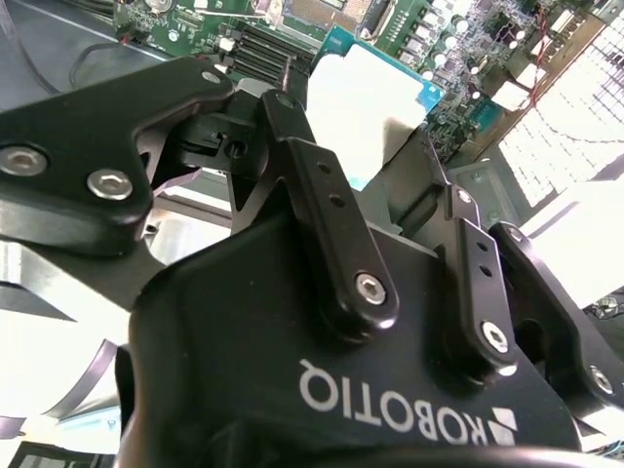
From the viewpoint of this photo, the pale cpu at (366, 93) is 14 centimeters away.
From the viewpoint of this photo, the spot at pixel (569, 64) is 27 centimeters away.
From the viewpoint of this photo, the spot at pixel (371, 243) is 7 centimeters away.
